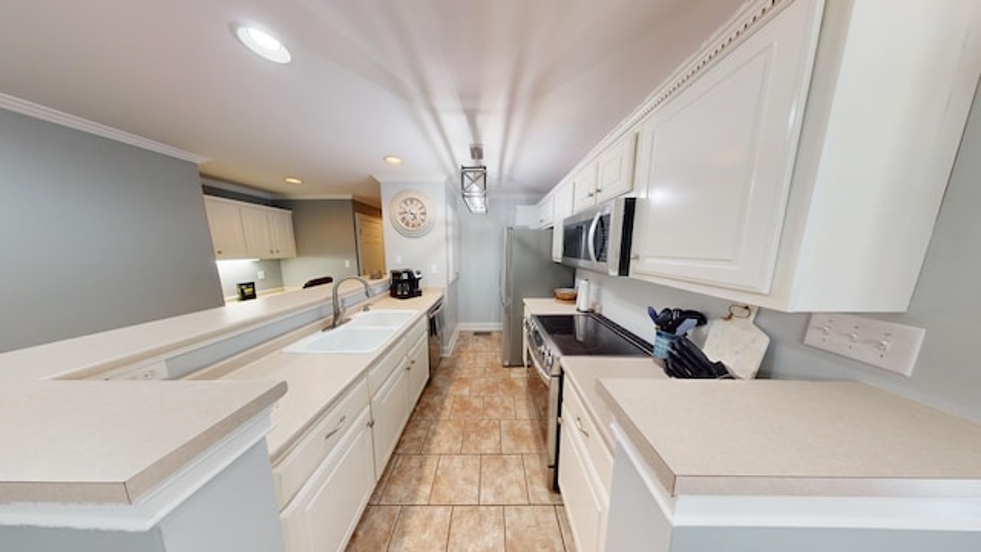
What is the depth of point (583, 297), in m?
2.363
